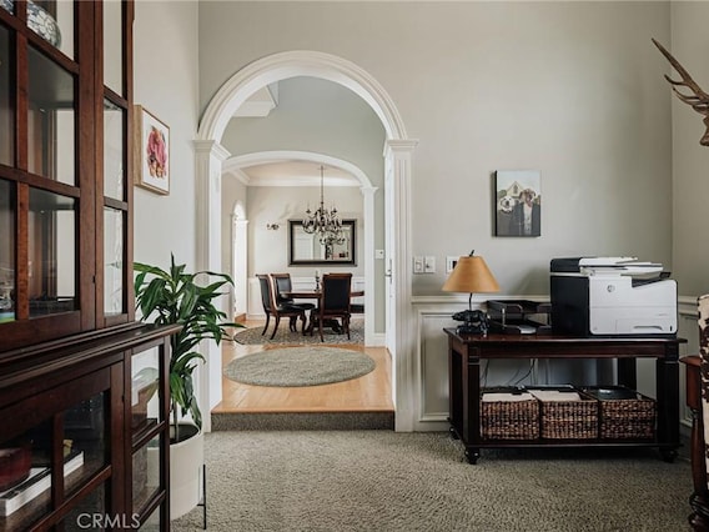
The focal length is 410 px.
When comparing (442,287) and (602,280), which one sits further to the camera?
(442,287)

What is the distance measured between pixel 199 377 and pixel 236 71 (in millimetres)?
2151

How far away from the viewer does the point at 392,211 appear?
2.98 meters

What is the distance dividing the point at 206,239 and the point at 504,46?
2.48 meters

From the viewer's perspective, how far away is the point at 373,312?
17.5 ft

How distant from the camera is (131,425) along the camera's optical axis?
3.85 ft

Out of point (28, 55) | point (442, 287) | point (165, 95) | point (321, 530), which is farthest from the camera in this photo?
point (442, 287)

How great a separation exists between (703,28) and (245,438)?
3.96 m

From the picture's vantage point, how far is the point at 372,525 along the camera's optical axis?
1.83m

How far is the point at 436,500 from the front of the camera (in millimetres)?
2030

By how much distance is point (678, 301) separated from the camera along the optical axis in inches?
111

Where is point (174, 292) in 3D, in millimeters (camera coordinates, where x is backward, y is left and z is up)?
(-1885, 840, -125)

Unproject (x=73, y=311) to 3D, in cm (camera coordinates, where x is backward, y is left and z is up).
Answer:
(-99, 70, -11)

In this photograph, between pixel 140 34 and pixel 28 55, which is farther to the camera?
pixel 140 34

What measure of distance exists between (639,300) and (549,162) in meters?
1.07

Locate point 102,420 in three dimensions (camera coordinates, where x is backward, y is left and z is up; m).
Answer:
(-1.05, 0.66, -0.40)

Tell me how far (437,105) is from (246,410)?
99.4 inches

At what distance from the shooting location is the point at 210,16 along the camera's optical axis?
113 inches

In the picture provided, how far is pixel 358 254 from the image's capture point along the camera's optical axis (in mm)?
8384

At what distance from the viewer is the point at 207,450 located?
8.36ft

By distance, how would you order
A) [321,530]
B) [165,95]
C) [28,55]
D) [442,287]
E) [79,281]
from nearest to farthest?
[28,55], [79,281], [321,530], [165,95], [442,287]

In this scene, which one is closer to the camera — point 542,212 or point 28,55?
point 28,55

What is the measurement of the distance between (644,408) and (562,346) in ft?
2.03
